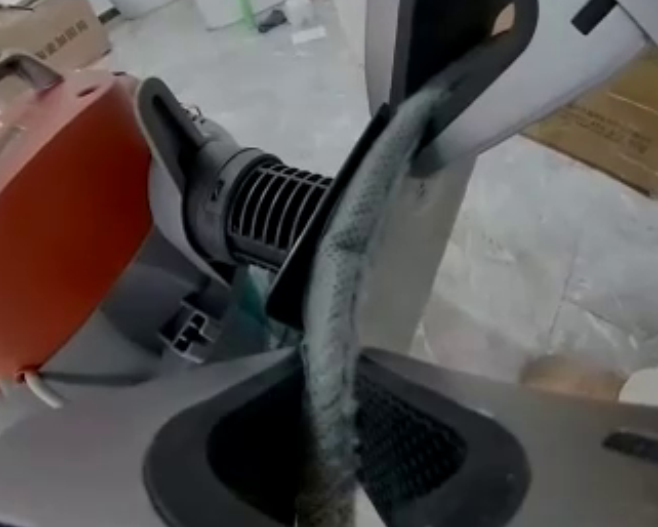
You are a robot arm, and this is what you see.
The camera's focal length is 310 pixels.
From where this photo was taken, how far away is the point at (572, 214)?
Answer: 511mm
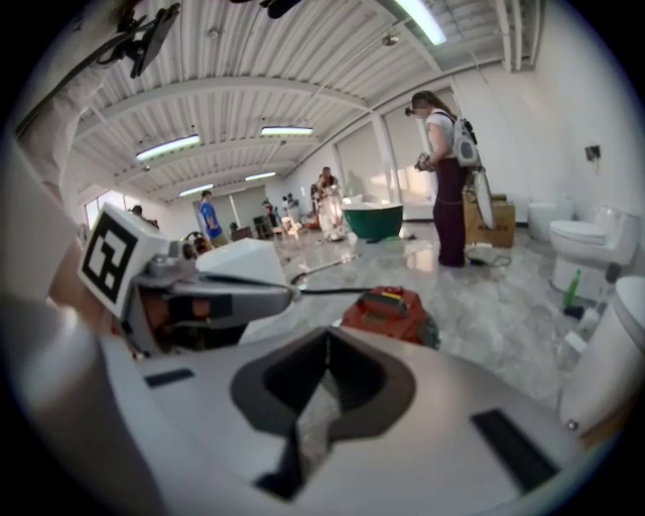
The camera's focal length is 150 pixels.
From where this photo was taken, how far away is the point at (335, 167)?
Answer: 4175mm
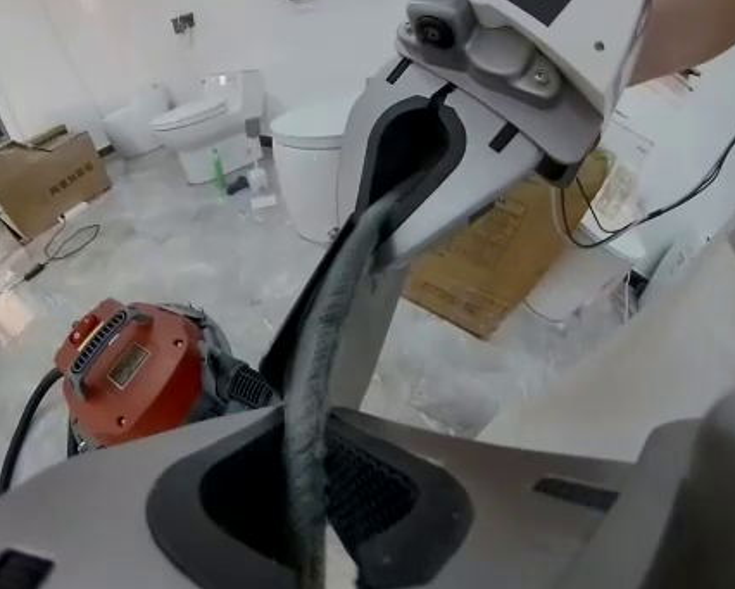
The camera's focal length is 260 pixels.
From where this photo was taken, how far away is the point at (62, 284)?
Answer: 687mm
